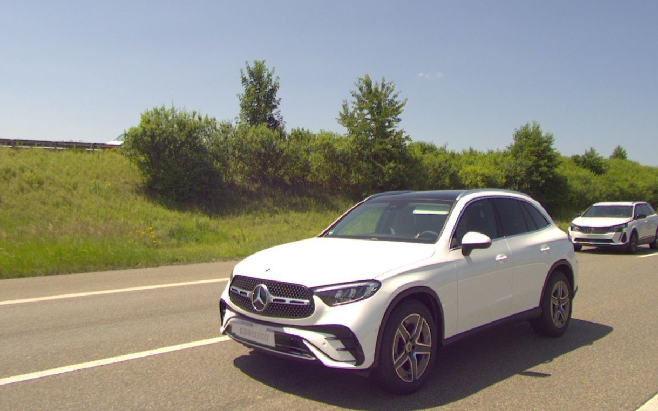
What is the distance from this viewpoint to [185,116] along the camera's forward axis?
81.1 feet

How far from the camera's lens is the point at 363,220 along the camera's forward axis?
6341 mm

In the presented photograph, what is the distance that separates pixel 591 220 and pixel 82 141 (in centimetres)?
2304

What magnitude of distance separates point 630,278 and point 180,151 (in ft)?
58.4

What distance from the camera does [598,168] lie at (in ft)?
215

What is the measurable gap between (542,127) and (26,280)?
4452 centimetres

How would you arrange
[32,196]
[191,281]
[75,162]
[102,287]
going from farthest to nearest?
[75,162] > [32,196] > [191,281] > [102,287]

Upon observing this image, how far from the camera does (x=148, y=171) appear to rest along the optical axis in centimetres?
2395

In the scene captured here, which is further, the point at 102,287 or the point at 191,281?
the point at 191,281

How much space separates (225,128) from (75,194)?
8385mm

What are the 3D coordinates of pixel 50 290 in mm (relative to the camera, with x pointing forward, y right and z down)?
(8702, -4766, 1409)

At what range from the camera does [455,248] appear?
5.02 m

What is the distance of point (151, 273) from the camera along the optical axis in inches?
441

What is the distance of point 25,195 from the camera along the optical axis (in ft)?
61.5

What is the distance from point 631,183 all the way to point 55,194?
2454 inches

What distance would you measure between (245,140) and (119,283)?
17261mm

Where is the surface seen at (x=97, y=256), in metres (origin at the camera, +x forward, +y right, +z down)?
(12.29, -5.53, 1.18)

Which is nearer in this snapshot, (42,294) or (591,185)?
(42,294)

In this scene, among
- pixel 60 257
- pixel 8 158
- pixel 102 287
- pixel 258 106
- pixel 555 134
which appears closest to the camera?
pixel 102 287

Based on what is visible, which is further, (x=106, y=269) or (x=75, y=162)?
(x=75, y=162)

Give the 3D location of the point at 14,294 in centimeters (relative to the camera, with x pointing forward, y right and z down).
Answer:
(823, -512, 140)

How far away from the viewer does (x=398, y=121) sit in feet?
117

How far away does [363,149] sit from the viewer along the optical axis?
32.7 m
